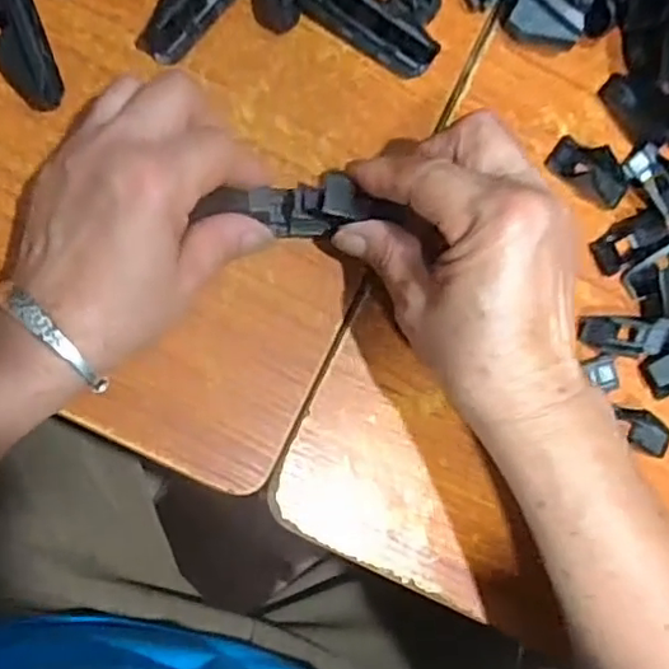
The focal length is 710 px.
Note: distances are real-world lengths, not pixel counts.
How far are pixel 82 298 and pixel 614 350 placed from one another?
26.8 cm

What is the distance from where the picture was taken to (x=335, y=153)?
1.258 ft

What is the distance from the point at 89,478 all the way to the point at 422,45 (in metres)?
0.303

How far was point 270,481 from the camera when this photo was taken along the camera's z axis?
346mm

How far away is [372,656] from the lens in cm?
44.2

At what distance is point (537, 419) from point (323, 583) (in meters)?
0.261

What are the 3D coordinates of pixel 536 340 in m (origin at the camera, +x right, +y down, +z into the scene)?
(0.077, 0.007, 0.308)

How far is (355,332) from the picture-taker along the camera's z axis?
0.371m

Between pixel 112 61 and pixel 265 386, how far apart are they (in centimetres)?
17.1

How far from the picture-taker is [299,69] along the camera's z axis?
39.0 centimetres

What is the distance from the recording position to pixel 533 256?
303 millimetres

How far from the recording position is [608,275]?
0.410 m

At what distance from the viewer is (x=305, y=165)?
379mm

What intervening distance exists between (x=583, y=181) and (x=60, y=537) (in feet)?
1.147

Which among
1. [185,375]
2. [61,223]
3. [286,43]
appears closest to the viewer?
[61,223]

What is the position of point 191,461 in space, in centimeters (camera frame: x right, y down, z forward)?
(-7.1, 6.3, 33.9)

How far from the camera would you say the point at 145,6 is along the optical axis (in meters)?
0.376

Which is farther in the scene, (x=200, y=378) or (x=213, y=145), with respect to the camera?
(x=200, y=378)

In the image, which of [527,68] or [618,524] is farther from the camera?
[527,68]

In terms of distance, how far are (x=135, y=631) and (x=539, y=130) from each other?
34.1cm

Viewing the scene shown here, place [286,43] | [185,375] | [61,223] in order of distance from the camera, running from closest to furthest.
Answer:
[61,223]
[185,375]
[286,43]

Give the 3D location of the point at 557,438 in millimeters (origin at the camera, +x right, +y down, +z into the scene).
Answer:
(87, 45, 303)

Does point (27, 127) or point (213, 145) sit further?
point (27, 127)
